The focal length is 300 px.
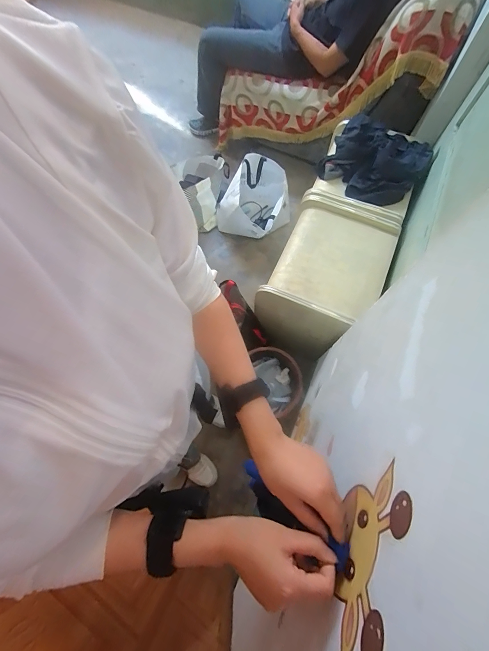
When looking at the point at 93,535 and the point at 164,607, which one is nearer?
the point at 93,535

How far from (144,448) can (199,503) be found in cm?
19.8

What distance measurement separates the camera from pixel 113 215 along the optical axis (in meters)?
0.168

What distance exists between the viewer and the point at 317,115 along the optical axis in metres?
1.449

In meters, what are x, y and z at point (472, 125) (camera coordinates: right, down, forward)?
(0.761, -0.669, 0.961)

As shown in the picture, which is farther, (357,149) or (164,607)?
(357,149)

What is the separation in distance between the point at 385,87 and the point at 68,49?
1552mm

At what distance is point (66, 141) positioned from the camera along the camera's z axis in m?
0.145

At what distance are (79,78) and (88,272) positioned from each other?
0.297ft

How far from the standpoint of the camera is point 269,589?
30.3cm

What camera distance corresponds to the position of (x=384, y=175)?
44.05 inches

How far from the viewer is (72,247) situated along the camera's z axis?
15.7 cm

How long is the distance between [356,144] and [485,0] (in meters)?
0.500

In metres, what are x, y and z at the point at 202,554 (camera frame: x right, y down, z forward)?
(-0.042, 0.236, 0.326)

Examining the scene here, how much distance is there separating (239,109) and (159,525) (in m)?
1.859

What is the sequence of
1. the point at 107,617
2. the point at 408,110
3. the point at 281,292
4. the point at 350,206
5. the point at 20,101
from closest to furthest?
the point at 20,101 → the point at 107,617 → the point at 281,292 → the point at 350,206 → the point at 408,110

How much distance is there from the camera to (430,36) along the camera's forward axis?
3.307ft

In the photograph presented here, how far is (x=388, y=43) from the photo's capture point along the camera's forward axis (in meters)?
1.110

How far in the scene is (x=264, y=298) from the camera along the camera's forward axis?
3.565 ft

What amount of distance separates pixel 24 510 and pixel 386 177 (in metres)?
1.331

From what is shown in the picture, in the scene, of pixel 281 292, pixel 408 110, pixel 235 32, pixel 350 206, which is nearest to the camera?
pixel 281 292

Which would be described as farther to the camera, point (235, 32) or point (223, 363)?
point (235, 32)

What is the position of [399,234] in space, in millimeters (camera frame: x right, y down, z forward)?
(565, -336, 1071)
